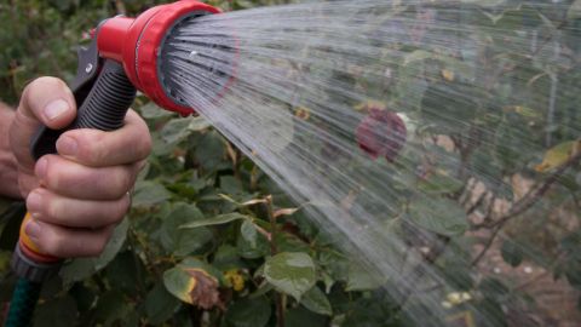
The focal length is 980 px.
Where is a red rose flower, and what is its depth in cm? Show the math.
Pixel: (381, 133)
Opposite edges: (369, 109), (393, 159)
Apparent span = sqrt((393 - 369)^2 + (159 - 109)^2) = 55 px
Actual span: about 6.0 cm
Distance = focal length * actual span / apparent span = 980 * 6.0 / 55 = 106.9 cm
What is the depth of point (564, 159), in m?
1.094
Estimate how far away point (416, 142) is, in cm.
110.7
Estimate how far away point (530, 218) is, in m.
1.191
